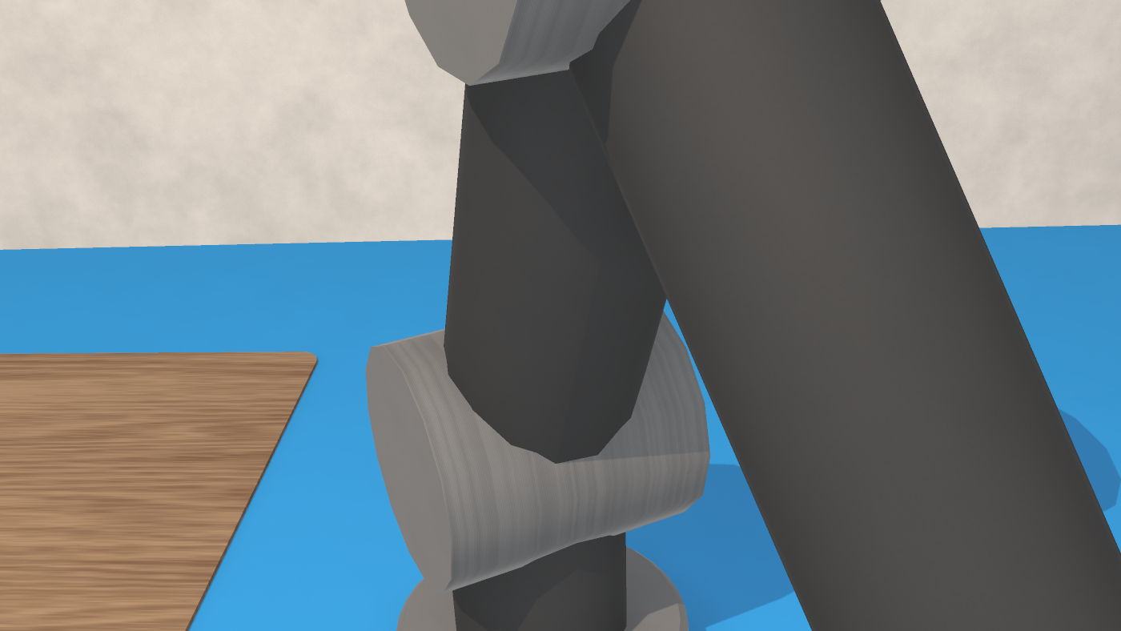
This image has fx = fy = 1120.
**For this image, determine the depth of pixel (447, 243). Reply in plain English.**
About 104.8 centimetres from the camera.

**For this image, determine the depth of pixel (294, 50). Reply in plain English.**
About 108.1 centimetres from the camera.

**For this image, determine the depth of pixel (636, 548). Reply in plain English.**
About 64.6 centimetres from the camera.

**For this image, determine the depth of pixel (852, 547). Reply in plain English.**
About 27.8 centimetres from the camera.

